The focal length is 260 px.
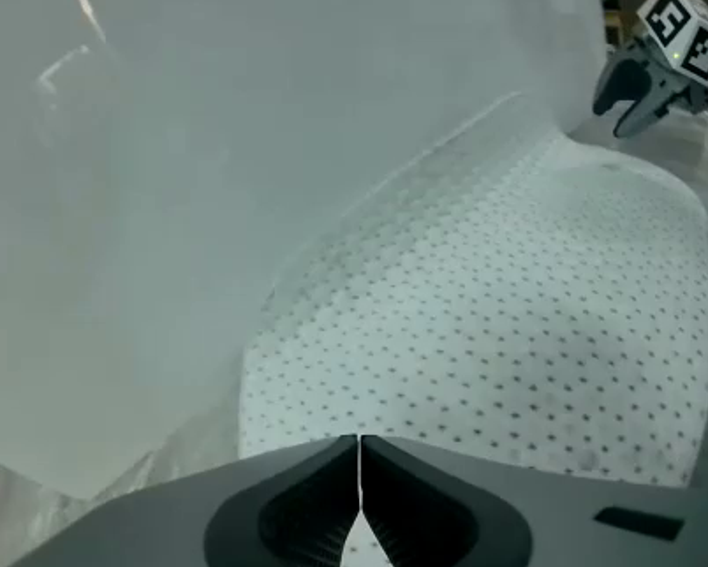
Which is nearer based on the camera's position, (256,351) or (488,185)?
(256,351)

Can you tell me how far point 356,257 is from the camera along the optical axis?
0.926 ft

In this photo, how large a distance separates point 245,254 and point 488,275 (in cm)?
22.6

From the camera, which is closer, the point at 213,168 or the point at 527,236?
the point at 213,168

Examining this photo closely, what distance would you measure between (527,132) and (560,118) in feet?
0.484

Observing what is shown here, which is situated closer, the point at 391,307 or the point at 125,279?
the point at 125,279

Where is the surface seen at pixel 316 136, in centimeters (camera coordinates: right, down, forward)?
(-3.2, -12.3, 20.8)

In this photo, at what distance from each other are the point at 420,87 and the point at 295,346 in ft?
0.951

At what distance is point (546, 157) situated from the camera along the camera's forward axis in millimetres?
375

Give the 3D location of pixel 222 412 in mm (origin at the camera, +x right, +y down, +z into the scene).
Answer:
(-139, 135, 246)

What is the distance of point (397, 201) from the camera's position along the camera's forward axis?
280 millimetres

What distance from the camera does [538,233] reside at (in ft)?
0.850

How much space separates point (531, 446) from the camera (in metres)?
0.130

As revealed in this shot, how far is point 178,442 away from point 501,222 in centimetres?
45.6

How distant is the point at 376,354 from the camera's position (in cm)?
22.2

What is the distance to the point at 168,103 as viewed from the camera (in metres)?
0.141

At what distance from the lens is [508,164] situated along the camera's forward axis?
355 millimetres
